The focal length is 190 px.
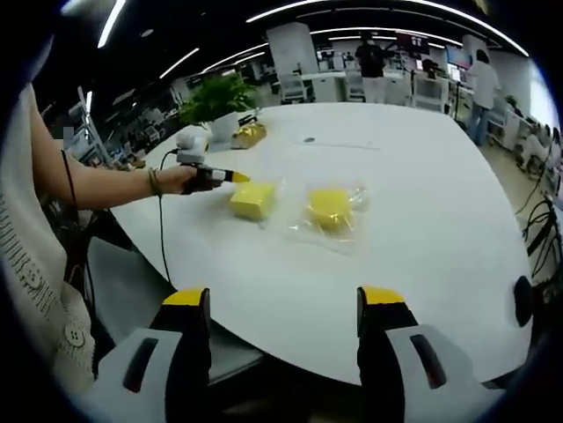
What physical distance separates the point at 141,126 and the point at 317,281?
20.012 ft

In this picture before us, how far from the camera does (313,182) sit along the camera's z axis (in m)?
0.442

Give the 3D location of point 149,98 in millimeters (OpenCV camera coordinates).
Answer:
(-3989, -3283, 3712)

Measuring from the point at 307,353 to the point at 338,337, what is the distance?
0.153 ft

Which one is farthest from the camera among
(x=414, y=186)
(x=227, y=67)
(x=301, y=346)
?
(x=227, y=67)

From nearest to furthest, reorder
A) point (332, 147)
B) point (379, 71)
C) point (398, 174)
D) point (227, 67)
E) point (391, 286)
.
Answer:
point (391, 286), point (398, 174), point (332, 147), point (379, 71), point (227, 67)

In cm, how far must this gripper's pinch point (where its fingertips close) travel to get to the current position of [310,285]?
15.3

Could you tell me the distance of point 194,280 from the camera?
1.028ft

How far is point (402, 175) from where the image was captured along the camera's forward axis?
1.269 ft

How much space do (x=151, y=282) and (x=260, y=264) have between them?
10.51 inches

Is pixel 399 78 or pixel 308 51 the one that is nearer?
pixel 399 78

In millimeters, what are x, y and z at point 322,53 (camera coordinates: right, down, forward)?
(1185, -4673, 4056)

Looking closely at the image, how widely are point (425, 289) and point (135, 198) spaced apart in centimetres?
58.1

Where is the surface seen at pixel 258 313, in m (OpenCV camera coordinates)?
(-0.038, 0.158, 0.248)

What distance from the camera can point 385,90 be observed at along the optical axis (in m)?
2.074

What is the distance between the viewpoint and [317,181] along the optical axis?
446mm

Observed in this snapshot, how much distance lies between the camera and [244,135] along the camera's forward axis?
678 millimetres

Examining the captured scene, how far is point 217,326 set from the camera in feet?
0.791

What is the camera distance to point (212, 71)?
13.851 ft

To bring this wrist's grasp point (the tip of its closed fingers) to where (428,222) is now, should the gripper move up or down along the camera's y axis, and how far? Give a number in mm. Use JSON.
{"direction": "up", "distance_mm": 28}

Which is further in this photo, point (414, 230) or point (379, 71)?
point (379, 71)

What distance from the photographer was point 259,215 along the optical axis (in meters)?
0.386

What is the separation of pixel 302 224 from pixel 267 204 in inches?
3.46

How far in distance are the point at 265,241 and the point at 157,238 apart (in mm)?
338

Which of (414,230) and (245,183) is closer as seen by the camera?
(414,230)

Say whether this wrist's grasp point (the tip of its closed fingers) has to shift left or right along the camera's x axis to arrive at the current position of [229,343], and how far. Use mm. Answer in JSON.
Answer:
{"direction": "left", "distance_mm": 92}

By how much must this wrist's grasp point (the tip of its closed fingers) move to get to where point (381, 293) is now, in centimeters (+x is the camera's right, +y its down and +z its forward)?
(4.5, -0.7, -4.0)
